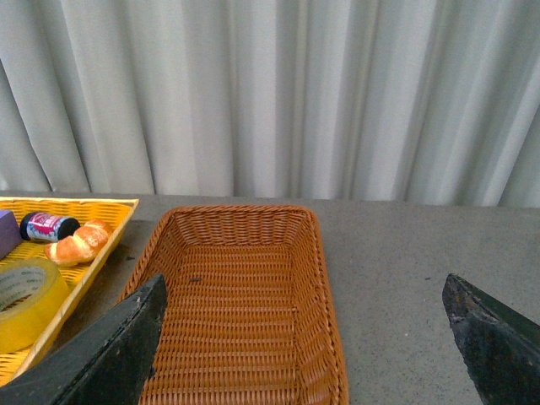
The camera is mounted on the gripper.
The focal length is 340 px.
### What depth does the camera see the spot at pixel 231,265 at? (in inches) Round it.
20 inches.

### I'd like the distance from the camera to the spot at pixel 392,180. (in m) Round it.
0.69 metres.

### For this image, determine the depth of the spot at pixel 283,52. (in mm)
588 millimetres.

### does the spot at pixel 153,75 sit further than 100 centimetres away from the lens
No.

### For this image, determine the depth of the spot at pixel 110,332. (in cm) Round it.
7 centimetres.

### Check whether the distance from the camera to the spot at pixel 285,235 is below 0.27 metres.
No.

